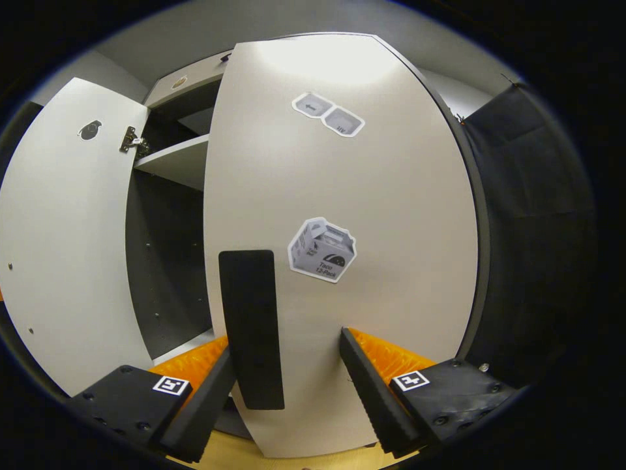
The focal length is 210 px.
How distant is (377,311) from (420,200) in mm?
114

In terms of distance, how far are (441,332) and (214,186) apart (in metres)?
0.267

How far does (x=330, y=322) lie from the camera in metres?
0.156

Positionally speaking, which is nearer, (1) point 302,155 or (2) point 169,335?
(1) point 302,155

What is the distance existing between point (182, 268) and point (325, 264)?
1.362ft

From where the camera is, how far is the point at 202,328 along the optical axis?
44.9 centimetres

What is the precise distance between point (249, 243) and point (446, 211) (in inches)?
7.06

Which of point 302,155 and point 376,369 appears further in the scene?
point 302,155

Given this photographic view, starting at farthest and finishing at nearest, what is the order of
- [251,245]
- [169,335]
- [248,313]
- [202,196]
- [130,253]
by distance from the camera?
1. [202,196]
2. [169,335]
3. [130,253]
4. [251,245]
5. [248,313]

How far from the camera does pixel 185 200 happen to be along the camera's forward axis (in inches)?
17.66

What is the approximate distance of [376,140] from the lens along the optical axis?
16.5 cm

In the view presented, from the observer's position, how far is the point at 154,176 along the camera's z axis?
1.092 ft

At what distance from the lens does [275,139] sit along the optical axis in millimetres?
158

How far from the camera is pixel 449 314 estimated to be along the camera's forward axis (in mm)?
163

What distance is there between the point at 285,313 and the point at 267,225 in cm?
8.0

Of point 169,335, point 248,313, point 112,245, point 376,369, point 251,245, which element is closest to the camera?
point 376,369

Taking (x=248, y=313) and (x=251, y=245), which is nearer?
(x=248, y=313)

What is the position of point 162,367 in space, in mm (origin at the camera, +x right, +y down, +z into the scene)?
(-76, 79, 65)

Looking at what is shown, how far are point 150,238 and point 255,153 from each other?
1.093 ft

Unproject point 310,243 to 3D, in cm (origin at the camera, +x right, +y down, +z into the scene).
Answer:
(-0.2, 0.7, 15.6)

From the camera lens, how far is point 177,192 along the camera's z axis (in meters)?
0.416

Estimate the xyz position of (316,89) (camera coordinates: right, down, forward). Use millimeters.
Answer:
(10, -171, 164)

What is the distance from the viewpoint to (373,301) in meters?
0.159
